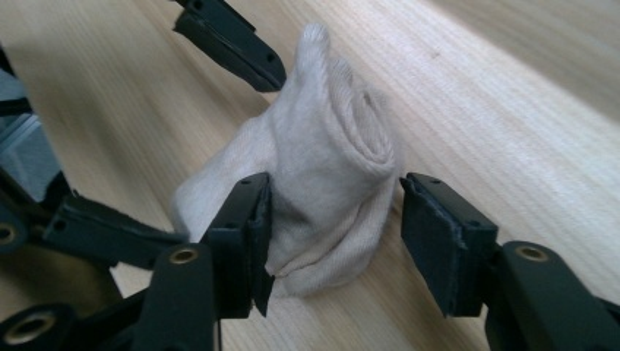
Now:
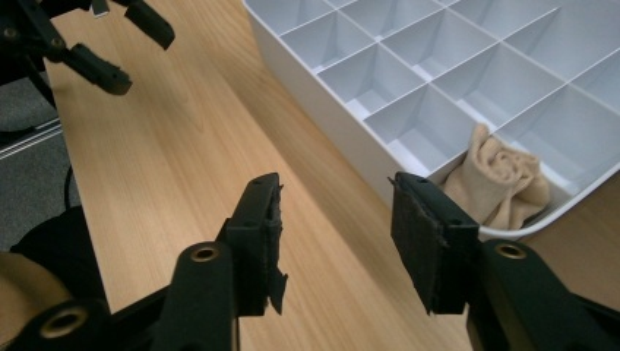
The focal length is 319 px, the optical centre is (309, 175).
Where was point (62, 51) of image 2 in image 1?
moved
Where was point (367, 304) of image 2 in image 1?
out of view
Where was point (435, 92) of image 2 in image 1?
out of view
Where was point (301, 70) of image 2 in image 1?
out of view
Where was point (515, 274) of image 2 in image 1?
on the gripper
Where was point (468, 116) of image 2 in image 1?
out of view
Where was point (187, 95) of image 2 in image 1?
out of view
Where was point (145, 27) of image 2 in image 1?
moved
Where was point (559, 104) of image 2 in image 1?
out of view
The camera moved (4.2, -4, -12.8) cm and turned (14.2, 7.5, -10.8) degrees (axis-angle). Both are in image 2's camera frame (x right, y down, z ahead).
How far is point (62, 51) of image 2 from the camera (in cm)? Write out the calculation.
Same point in image 1: it moved, so can't triangulate
Depth ≈ 21.5 cm
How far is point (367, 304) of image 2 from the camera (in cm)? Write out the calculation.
Same point in image 1: out of view, so can't triangulate
Depth ≈ 22.3 cm
